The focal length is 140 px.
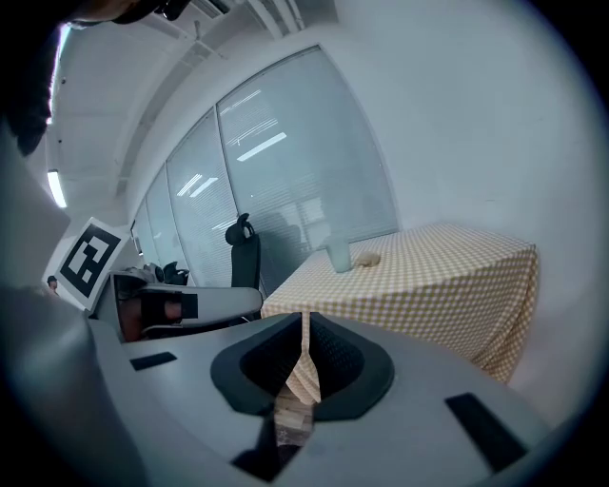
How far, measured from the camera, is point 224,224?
115.0 cm

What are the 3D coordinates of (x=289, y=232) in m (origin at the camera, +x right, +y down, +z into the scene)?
(-0.111, -0.074, 1.000)

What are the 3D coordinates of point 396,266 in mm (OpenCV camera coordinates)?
(256, 67, 365)

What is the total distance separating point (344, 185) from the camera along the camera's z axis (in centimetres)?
82.2

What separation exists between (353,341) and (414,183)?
92.8 centimetres

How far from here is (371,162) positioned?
74.3 cm

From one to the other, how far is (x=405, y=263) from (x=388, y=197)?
0.558 meters

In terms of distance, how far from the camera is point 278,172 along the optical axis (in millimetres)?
925

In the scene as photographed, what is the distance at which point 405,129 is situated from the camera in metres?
0.599

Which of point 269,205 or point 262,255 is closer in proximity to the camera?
point 269,205

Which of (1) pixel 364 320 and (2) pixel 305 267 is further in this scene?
(2) pixel 305 267

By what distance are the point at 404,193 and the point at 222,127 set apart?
1.526 meters

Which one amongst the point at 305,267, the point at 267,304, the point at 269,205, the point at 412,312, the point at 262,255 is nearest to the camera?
the point at 412,312

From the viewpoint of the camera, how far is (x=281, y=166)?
0.910 m

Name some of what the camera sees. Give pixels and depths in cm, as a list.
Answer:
- cup (340, 254): 44.6 cm

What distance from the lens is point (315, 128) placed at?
78.5 cm

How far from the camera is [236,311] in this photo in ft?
0.318

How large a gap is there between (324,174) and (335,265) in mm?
631
